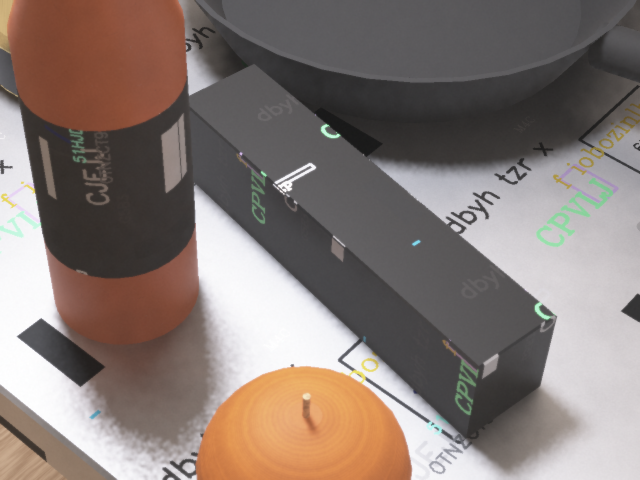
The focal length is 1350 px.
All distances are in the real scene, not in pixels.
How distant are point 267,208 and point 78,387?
4.17 inches

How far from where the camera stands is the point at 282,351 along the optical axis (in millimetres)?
541

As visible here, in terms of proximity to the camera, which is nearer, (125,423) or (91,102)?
(91,102)

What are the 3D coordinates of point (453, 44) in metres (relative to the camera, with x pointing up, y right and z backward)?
(0.097, 0.066, -0.672)

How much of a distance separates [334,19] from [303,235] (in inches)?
7.03

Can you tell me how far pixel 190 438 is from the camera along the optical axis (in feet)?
1.678

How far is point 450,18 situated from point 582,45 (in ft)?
0.317

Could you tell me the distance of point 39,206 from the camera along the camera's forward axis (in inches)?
19.96

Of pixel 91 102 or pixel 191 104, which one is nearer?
pixel 91 102

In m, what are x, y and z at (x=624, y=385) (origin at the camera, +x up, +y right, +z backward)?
(-0.058, 0.120, -0.534)

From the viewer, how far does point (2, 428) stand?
163.0cm

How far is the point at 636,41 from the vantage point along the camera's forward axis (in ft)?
1.998

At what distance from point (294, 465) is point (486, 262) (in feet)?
0.429

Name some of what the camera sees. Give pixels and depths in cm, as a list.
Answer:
- box [369,250]: 52.0 cm

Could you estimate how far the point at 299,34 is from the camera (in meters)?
0.674

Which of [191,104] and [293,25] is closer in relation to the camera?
[191,104]

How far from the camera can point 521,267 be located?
0.576 meters

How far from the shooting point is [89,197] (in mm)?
481
